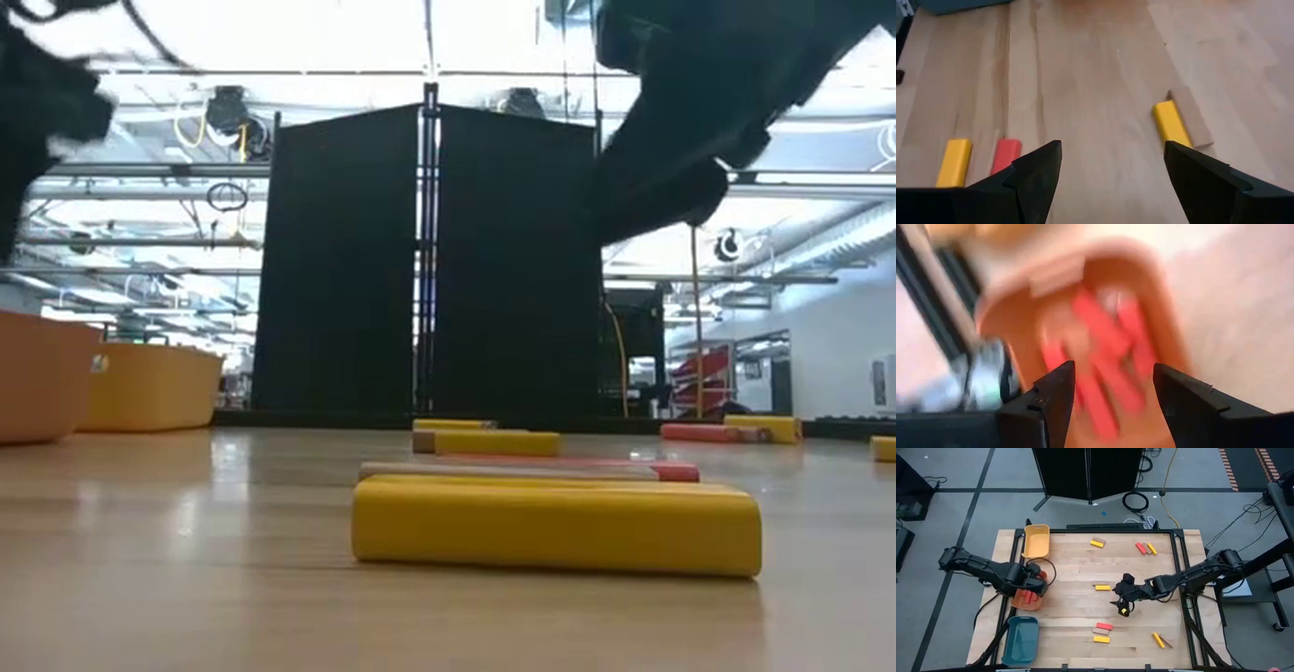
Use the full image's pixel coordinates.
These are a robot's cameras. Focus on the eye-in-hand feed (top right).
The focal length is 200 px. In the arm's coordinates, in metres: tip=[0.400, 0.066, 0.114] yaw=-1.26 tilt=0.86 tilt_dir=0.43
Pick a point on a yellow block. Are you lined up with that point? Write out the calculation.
Yellow block: at (1171, 122)
Going straight down, the gripper lands at: (1121, 184)
Error right in the picture: about 0.060 m
Error up in the picture: about 0.064 m
Picture right, in the arm's axes = (cos(yaw), sin(yaw)) = (cos(-1.26), sin(-1.26)) = (0.306, -0.952)
Picture up, in the arm's axes = (-sin(yaw), cos(yaw)) = (0.952, 0.306)
Move = error right * picture right + error up * picture up = 0.060 * (0.306, -0.952) + 0.064 * (0.952, 0.306) = (0.079, -0.038) m
Target = tip + move = (0.400, 0.066) + (0.079, -0.038) = (0.479, 0.028) m
Length of the move = sqrt(0.079^2 + (-0.038)^2) = 0.088 m
Lined up (within 0.02 m)? 0.088 >= 0.02, so no
